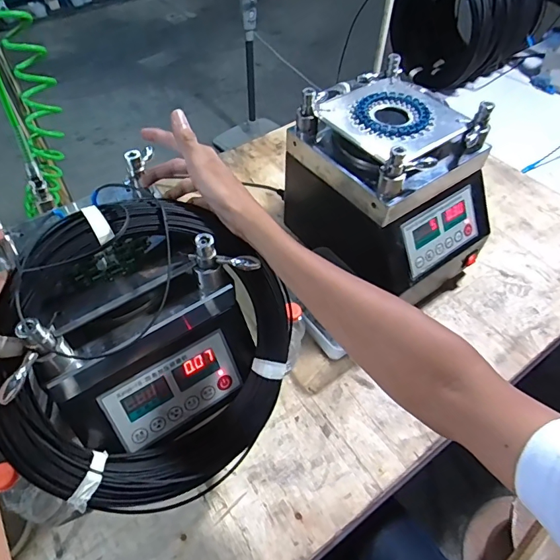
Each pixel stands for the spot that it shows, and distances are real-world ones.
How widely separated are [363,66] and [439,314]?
3.262 ft

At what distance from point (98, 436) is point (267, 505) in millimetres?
235

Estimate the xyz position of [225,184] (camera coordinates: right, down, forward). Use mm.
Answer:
(-57, -100, 436)

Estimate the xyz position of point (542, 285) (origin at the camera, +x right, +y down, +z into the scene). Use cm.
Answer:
(46.5, 0.9, 77.1)

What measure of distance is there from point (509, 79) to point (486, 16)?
0.974ft

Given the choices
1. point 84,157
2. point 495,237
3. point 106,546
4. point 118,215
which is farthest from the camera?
point 84,157

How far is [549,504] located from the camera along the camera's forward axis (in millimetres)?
268

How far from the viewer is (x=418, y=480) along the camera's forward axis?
124.7 centimetres

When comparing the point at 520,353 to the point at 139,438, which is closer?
the point at 139,438

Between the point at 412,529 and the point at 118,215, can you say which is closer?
the point at 118,215

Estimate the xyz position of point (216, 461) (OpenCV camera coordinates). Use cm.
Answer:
(-7.1, 19.8, 46.8)

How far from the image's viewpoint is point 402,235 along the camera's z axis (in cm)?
61.1

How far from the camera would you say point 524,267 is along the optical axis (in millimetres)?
801

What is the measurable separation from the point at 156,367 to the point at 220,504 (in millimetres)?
216

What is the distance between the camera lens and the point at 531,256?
0.816 metres

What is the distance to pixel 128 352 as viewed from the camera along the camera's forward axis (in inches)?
20.42

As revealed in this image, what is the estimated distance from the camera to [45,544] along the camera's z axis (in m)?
0.518

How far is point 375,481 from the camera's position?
1.881 feet

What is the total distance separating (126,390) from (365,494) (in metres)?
0.337

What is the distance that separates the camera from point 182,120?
440 mm

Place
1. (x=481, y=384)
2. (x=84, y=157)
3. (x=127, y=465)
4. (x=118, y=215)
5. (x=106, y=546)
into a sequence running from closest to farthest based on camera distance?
(x=481, y=384) → (x=118, y=215) → (x=127, y=465) → (x=106, y=546) → (x=84, y=157)

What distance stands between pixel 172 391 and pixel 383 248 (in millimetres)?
345

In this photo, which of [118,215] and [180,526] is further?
[180,526]
